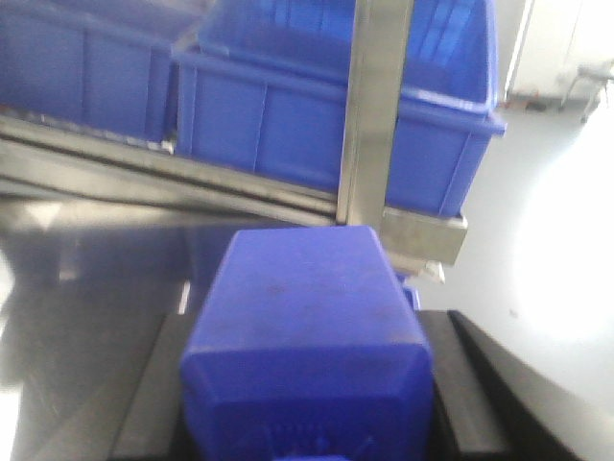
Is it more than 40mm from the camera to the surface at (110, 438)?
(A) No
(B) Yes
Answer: (B) Yes
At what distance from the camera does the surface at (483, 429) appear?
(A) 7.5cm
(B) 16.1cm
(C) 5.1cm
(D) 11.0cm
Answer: (A) 7.5cm
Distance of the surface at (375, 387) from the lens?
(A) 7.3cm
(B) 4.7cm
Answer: (A) 7.3cm
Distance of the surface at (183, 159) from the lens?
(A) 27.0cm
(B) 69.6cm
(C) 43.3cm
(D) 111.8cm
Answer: (B) 69.6cm
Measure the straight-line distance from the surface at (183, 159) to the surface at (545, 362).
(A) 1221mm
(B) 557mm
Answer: (A) 1221mm
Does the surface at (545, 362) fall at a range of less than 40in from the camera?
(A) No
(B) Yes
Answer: (A) No
